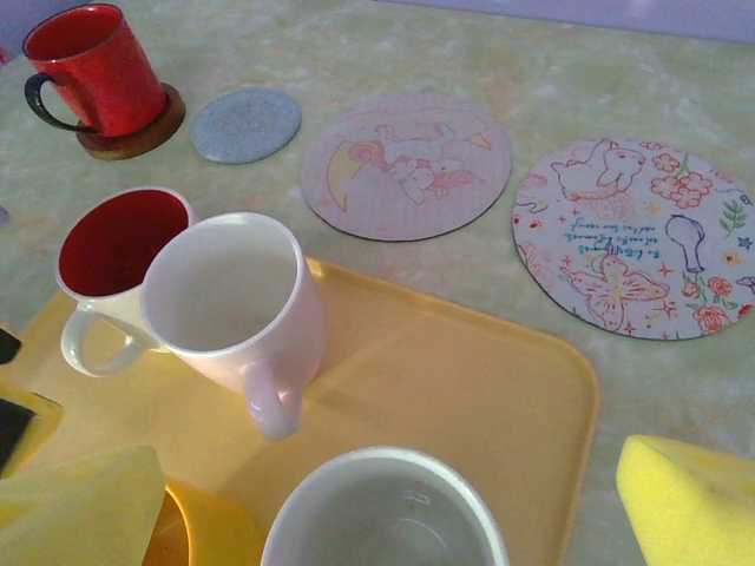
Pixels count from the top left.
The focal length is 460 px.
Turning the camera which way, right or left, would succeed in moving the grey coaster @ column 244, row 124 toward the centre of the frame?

left

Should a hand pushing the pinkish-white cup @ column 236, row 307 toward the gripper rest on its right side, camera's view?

no

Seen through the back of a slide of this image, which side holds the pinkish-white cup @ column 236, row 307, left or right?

right

